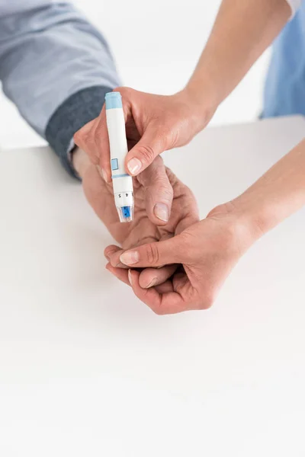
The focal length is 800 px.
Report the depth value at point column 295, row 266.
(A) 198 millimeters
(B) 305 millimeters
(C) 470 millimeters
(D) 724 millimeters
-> D
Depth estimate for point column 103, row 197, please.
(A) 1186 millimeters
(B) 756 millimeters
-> B
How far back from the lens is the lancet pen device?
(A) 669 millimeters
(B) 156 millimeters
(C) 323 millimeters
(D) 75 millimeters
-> A
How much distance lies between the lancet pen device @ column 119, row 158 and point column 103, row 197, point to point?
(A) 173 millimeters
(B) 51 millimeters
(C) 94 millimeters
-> C
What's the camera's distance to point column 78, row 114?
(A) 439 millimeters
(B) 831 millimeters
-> B
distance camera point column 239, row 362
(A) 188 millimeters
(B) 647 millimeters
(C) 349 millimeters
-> B
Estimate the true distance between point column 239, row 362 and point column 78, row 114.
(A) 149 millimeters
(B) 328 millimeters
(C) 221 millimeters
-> B
